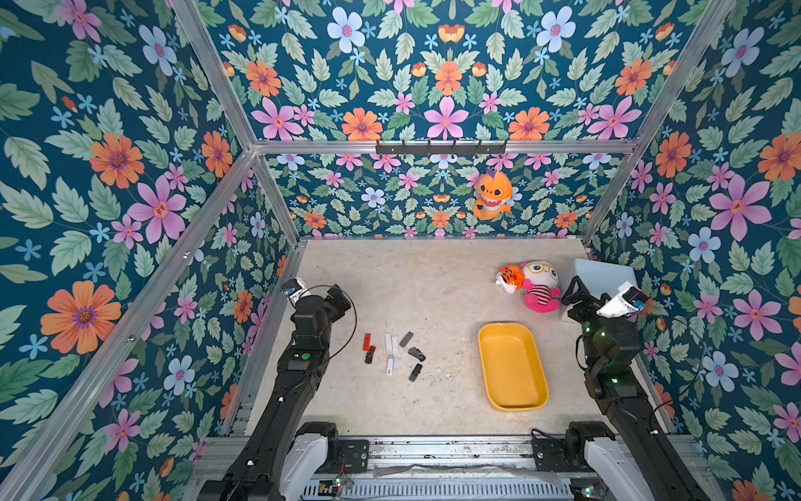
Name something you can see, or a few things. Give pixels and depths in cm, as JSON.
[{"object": "orange dinosaur plush toy", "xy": [494, 191], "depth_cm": 98.3}, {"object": "orange tiger plush toy", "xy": [510, 278], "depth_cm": 102.7}]
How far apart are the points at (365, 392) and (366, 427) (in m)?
0.09
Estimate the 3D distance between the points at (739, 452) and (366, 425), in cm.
85.7
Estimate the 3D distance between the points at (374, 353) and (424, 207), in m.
0.56
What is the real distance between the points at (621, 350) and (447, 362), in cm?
48.5
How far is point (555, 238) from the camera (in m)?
1.25
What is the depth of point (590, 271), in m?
0.93
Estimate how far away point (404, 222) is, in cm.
121.6
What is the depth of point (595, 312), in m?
0.67
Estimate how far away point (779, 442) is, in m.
0.59
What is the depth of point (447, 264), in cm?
115.5
